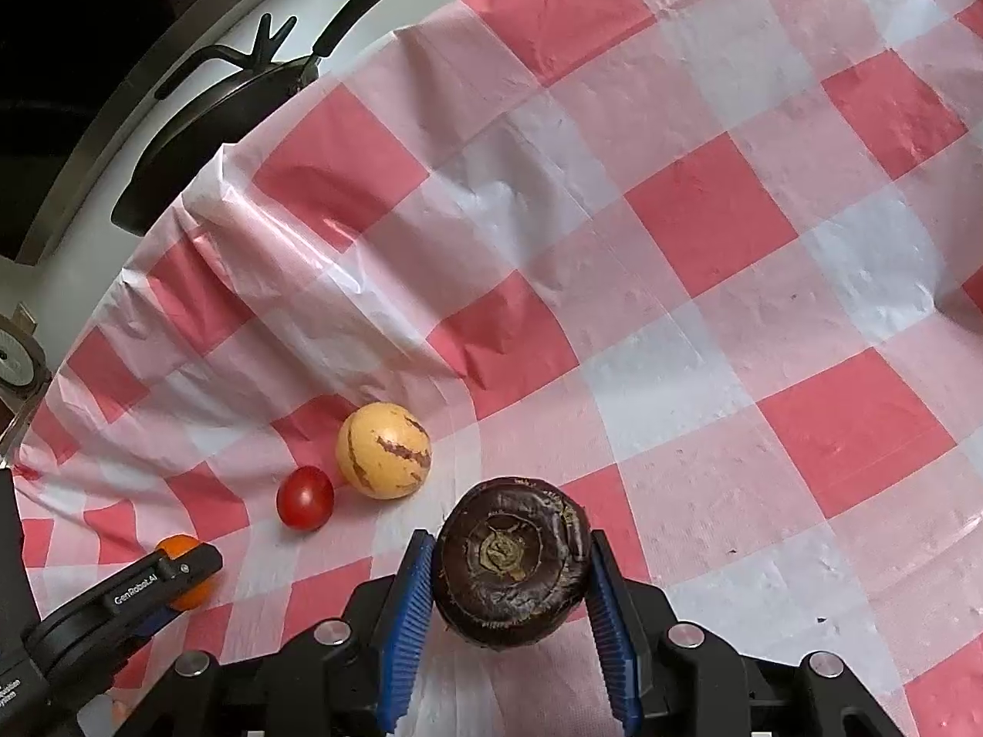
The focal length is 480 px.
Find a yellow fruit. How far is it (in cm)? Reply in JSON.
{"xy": [384, 450], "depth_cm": 19.4}
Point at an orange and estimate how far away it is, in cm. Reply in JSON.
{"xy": [175, 545], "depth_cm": 21.8}
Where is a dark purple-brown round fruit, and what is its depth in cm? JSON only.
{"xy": [511, 562], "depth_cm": 10.4}
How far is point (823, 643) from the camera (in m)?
0.09
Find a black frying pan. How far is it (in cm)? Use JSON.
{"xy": [213, 140], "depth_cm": 33.6}
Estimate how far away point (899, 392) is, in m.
0.12
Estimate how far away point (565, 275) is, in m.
0.20
